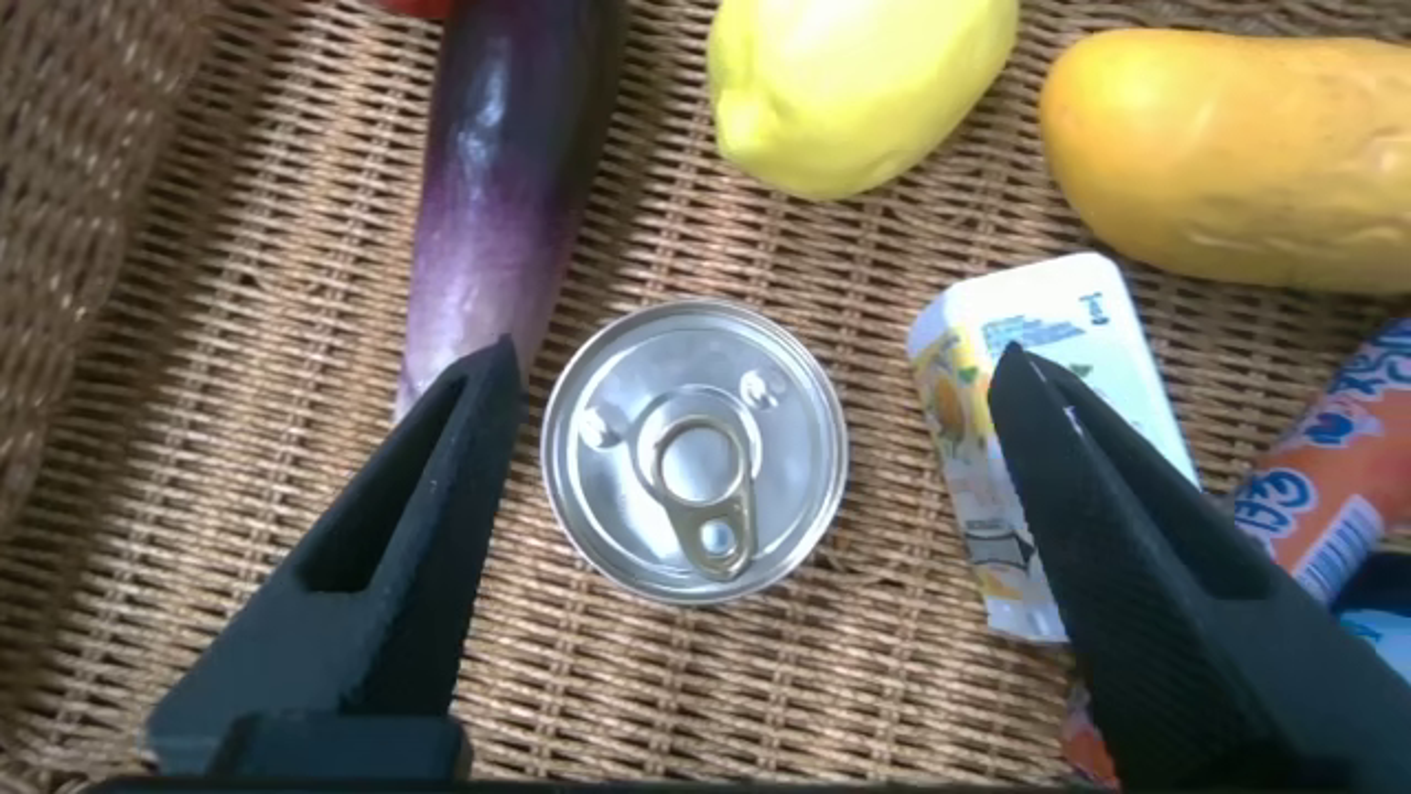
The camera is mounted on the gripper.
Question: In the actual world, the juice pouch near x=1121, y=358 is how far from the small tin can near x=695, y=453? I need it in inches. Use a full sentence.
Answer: The Euclidean distance from the juice pouch near x=1121, y=358 to the small tin can near x=695, y=453 measures 3.7 inches.

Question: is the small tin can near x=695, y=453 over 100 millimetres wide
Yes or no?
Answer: No.

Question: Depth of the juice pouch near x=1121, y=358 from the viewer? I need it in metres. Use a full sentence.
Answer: The juice pouch near x=1121, y=358 is at a depth of 0.152 metres.

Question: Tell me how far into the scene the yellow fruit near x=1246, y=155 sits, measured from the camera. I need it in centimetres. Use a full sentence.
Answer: Seen from the camera, the yellow fruit near x=1246, y=155 lies at a depth of 16.0 centimetres.

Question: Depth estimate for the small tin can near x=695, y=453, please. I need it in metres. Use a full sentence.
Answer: The small tin can near x=695, y=453 appears at a camera distance of 0.151 metres.

